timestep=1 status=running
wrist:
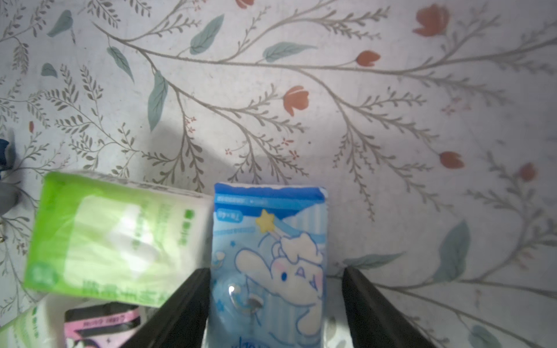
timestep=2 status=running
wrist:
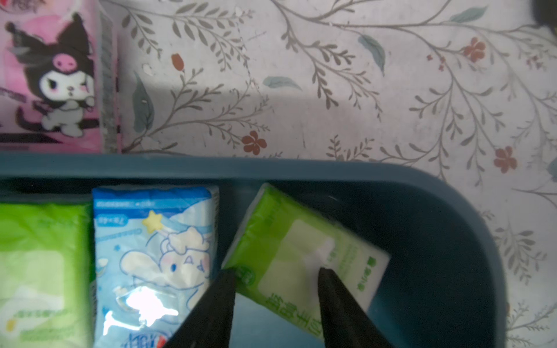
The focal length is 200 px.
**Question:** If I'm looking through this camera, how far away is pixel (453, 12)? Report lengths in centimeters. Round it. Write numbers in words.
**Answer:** thirteen centimetres

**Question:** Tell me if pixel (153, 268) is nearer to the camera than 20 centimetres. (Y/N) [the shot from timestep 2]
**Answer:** Y

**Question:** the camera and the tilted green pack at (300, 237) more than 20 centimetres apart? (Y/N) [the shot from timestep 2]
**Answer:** N

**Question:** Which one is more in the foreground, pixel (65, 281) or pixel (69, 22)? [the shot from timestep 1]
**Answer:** pixel (65, 281)

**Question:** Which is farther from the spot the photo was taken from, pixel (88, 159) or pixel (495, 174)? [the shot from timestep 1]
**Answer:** pixel (88, 159)

